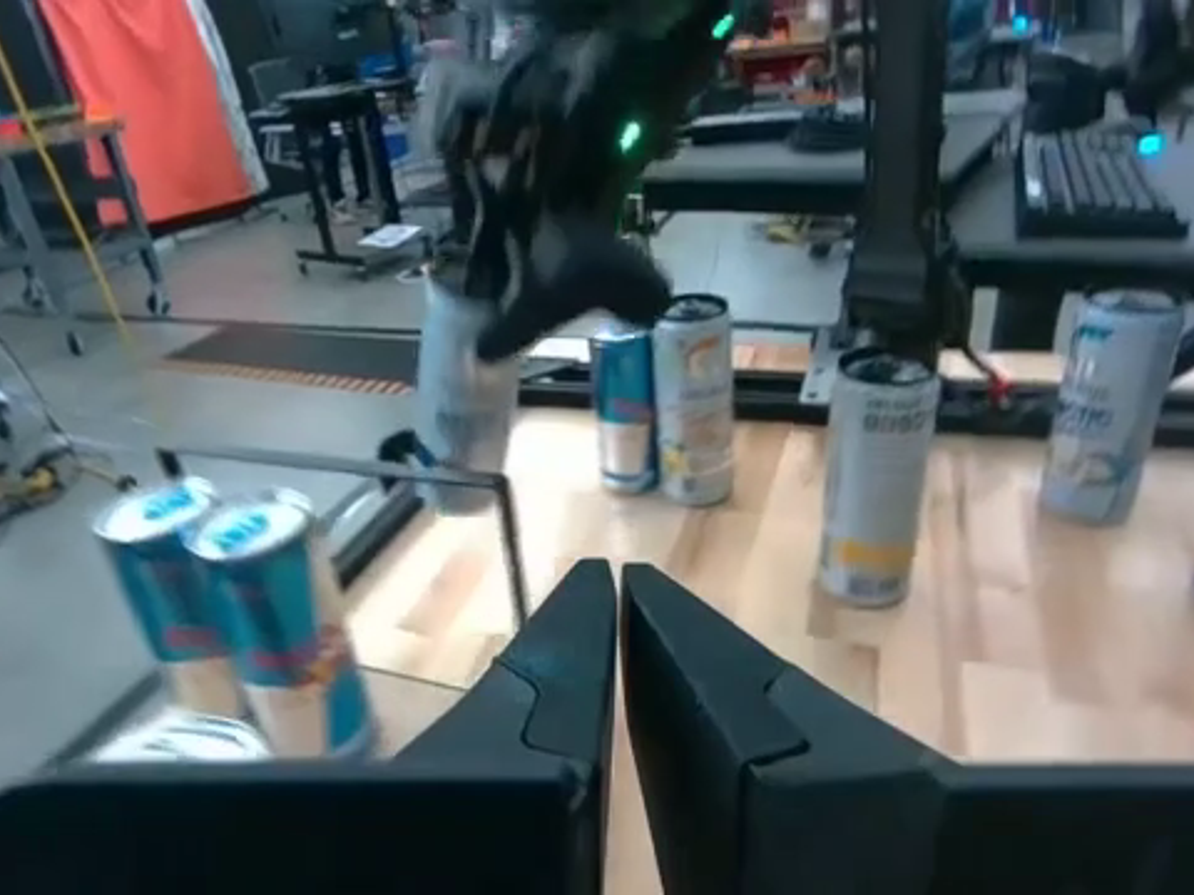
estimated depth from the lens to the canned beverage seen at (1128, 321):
48.6 centimeters
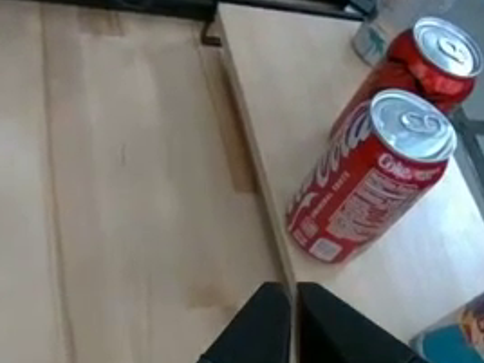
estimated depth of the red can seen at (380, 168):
33.2 centimeters
